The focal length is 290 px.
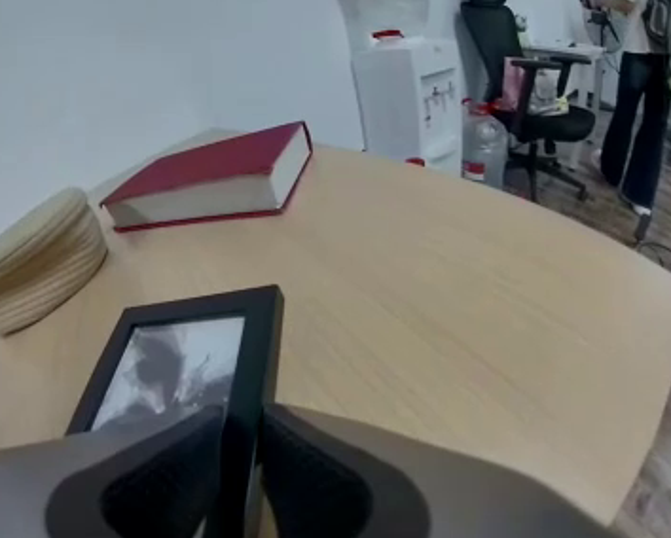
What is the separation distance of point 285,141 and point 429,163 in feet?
3.059

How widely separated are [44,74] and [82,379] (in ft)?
2.790

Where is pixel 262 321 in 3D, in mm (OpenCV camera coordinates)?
(-33, 25, 129)

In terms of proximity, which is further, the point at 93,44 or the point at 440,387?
the point at 93,44

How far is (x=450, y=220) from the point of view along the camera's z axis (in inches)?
9.79

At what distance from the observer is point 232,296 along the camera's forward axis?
0.446 feet

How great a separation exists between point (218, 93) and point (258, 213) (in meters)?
0.723

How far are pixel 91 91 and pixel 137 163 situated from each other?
0.829ft

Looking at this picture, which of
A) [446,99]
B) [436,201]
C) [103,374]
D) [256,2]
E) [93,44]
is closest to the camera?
[103,374]

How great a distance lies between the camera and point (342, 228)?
26.0 cm

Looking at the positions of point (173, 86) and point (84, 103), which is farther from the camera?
point (173, 86)

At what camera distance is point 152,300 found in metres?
0.217

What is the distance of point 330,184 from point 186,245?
17.7 centimetres

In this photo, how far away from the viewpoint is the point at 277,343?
128 mm

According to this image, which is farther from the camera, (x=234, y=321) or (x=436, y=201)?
(x=436, y=201)

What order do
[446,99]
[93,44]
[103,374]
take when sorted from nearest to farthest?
[103,374] → [93,44] → [446,99]

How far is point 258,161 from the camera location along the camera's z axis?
282mm

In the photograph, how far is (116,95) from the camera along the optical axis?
0.560 meters

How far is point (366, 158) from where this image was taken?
368mm

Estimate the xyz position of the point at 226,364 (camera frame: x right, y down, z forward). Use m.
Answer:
(-0.047, 0.044, 0.117)

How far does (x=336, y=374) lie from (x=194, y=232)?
234mm

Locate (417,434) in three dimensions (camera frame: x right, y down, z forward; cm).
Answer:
(4.3, 7.7, 13.0)

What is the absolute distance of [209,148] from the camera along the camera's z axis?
375mm
